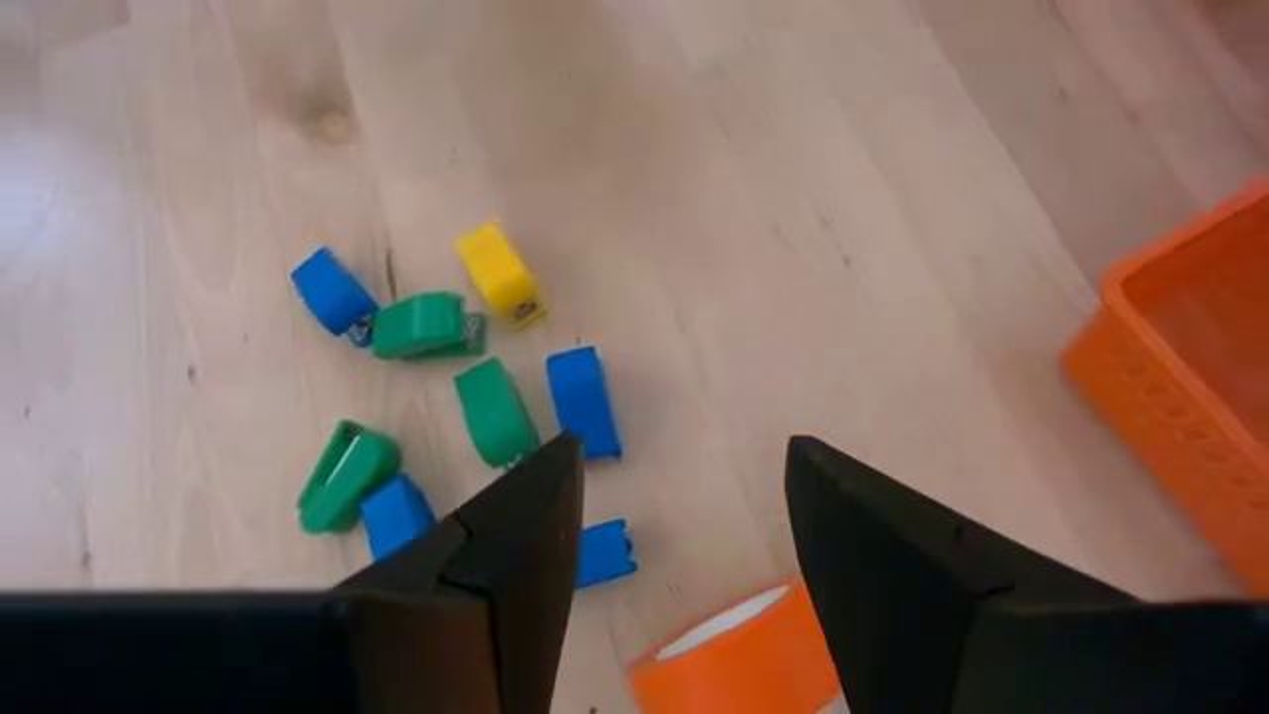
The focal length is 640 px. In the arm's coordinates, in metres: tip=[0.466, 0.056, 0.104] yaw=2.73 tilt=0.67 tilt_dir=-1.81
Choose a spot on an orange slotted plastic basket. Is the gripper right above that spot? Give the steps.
Orange slotted plastic basket: at (1164, 359)
Where the gripper would land: (709, 509)
Gap right in the image ≈ 0.117 m
Gap up in the image ≈ 0.032 m
Image right, in the arm's axes = (cos(yaw), sin(yaw)) = (cos(2.73), sin(2.73)) = (-0.916, 0.400)
Image up, in the arm's axes = (-sin(yaw), cos(yaw)) = (-0.400, -0.916)
Move = gap right × image right + gap up × image up = 0.117 × (-0.916, 0.400) + 0.032 × (-0.400, -0.916) = (-0.120, 0.017) m
Target = tip + move = (0.466, 0.056) + (-0.120, 0.017) = (0.346, 0.073) m
Length of the move = √((-0.120)² + 0.017²) = 0.121 m
Lined up (within 0.02 m)? 0.121 ≥ 0.02, so no
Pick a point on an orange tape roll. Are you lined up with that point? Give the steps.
Orange tape roll: at (746, 663)
Where the gripper would land: (709, 509)
Gap right in the image ≈ 0.010 m
Gap up in the image ≈ -0.039 m
Image right, in the arm's axes = (cos(yaw), sin(yaw)) = (cos(2.73), sin(2.73)) = (-0.916, 0.400)
Image up, in the arm's axes = (-sin(yaw), cos(yaw)) = (-0.400, -0.916)
Move = gap right × image right + gap up × image up = 0.010 × (-0.916, 0.400) + (-0.039) × (-0.400, -0.916) = (0.006, 0.040) m
Target = tip + move = (0.466, 0.056) + (0.006, 0.040) = (0.472, 0.096) m
Length of the move = √(0.006² + 0.040²) = 0.040 m
Lined up (within 0.02 m)? 0.040 ≥ 0.02, so no
